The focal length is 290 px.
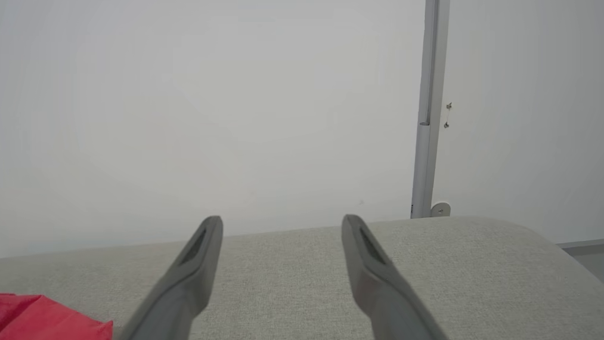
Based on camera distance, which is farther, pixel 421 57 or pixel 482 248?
pixel 421 57

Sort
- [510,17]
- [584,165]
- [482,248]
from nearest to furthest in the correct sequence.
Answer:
[482,248] < [510,17] < [584,165]

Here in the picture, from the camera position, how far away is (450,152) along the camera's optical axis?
2.171ft

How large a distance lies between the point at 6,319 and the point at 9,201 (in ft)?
1.430

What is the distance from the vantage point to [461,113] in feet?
2.051

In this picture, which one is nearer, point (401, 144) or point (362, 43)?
point (362, 43)

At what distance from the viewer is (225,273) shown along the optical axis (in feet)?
1.250

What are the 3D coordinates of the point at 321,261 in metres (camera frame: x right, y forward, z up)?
(0.024, 0.396, -0.122)

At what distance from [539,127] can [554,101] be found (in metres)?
0.057

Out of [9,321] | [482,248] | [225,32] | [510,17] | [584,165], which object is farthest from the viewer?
[584,165]

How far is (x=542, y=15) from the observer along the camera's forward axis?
564mm

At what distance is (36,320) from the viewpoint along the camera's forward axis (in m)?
0.274

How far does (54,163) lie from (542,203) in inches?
42.89

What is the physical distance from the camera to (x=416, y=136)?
0.581 meters

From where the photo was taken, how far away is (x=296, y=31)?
0.496 meters

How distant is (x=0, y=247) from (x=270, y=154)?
0.666 meters

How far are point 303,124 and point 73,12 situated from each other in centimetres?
43.2

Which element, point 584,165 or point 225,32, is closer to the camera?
point 225,32

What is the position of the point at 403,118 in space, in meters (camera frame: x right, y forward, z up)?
(0.184, 0.561, 0.094)

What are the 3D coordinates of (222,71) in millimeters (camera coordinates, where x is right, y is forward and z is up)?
(-140, 508, 172)

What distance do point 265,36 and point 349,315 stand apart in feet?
1.420

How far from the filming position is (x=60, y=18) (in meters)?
0.448

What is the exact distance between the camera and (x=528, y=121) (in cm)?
64.9
